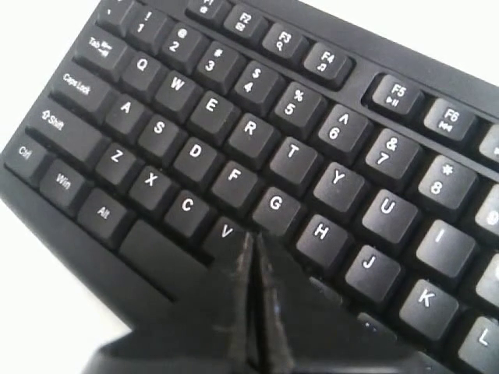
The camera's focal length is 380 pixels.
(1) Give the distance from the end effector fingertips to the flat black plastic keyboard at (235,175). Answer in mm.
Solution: 42 mm
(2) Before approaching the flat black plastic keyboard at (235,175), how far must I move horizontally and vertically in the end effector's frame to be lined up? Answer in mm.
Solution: left by 7 mm; up by 21 mm
